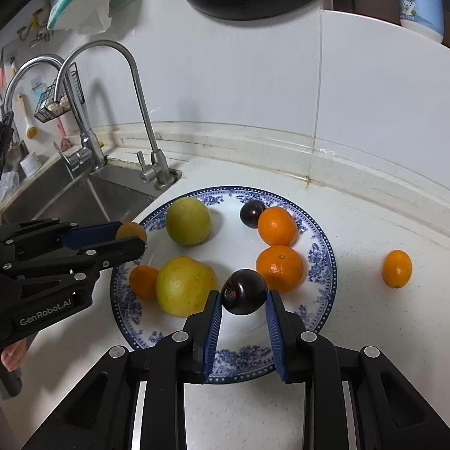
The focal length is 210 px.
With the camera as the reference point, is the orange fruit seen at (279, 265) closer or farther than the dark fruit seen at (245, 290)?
farther

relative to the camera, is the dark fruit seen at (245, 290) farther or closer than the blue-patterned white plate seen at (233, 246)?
closer

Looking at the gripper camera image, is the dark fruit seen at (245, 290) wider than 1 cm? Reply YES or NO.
YES

